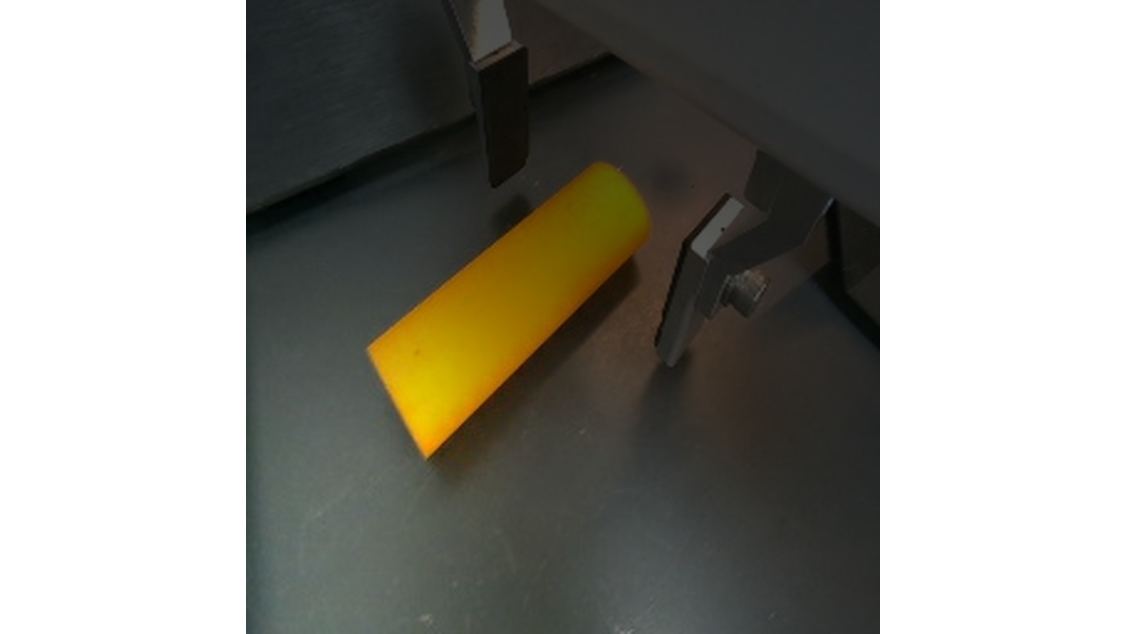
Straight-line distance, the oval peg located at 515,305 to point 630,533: 6.1 centimetres.
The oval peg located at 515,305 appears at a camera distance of 12.2 centimetres.
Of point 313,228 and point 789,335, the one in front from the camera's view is point 789,335.
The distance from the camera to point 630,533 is 11.0 centimetres.
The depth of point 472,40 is 13.1 centimetres.
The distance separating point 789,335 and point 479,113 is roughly 12.8 centimetres.
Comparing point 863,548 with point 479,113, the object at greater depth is point 479,113.
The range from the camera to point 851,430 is 12.4 centimetres.
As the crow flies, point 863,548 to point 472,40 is 16.7 centimetres.
